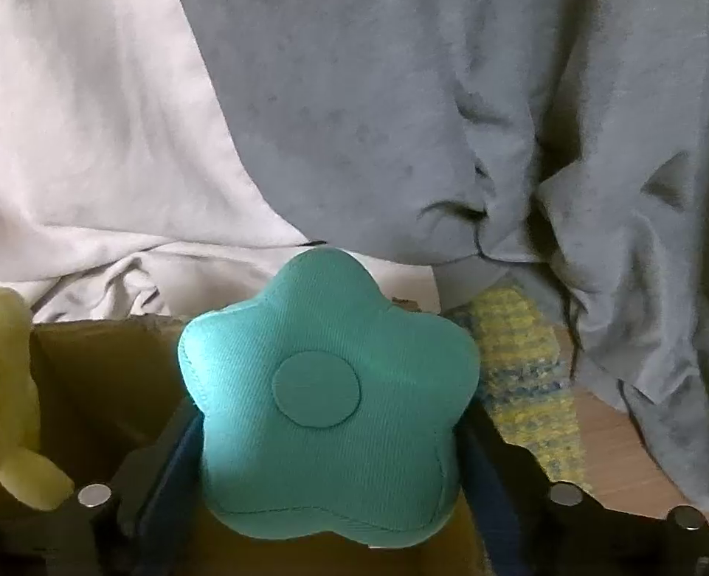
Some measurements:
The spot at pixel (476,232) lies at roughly 0.376 metres from the camera.
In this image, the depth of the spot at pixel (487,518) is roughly 0.081 metres.
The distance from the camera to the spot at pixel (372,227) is 0.358 metres.
